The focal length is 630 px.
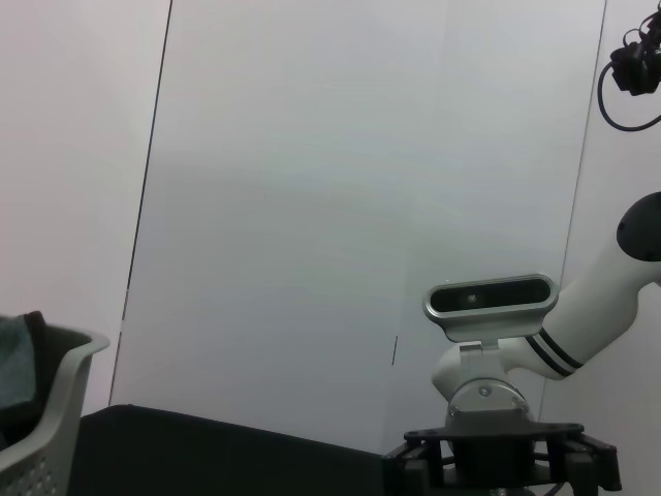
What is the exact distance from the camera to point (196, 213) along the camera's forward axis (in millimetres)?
898

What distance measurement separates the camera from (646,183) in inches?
49.11

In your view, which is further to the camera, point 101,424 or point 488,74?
point 488,74

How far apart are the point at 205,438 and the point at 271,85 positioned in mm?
496

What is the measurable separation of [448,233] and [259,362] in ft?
1.449

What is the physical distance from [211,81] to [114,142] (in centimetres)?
17.5

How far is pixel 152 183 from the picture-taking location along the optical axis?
0.901 metres

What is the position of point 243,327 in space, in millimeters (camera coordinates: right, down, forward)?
(-114, 108, 890)

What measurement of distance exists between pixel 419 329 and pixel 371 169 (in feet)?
0.776

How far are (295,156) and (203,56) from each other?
0.196 metres

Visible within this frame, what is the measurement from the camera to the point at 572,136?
122.2 centimetres

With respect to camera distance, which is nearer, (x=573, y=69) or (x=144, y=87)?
(x=144, y=87)

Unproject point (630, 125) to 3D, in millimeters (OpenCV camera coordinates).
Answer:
(597, -245, 1237)

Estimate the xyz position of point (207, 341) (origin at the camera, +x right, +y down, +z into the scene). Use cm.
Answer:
(-16.5, 12.8, 89.1)

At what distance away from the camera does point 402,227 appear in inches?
35.22

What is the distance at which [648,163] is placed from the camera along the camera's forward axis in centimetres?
124.9

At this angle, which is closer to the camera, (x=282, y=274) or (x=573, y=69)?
(x=282, y=274)

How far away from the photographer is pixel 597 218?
1.239 meters

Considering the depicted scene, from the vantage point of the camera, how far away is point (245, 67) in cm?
90.7

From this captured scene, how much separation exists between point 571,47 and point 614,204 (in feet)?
1.038

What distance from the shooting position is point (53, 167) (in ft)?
2.292
